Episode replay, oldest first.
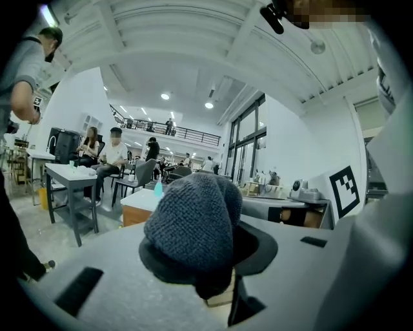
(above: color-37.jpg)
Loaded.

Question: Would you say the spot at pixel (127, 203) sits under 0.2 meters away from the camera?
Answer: no

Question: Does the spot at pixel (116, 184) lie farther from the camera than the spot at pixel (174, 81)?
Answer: no

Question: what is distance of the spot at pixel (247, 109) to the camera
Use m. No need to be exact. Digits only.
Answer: 4.4

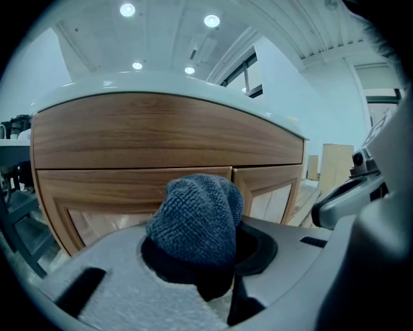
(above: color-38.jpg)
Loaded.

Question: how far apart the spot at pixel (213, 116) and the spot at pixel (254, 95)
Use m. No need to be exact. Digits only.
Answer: 4.0

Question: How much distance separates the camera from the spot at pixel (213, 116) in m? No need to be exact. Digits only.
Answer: 0.1

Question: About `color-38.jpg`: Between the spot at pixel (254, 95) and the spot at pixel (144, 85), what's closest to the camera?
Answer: spot at pixel (144, 85)

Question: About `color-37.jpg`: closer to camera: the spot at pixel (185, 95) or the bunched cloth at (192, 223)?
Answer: bunched cloth at (192, 223)

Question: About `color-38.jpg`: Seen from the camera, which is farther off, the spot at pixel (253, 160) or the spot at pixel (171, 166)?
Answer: spot at pixel (253, 160)

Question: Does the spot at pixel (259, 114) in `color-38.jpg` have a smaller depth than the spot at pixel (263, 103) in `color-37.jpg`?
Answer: yes

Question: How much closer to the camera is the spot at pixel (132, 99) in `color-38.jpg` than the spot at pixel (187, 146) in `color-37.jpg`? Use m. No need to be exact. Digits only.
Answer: 6.0

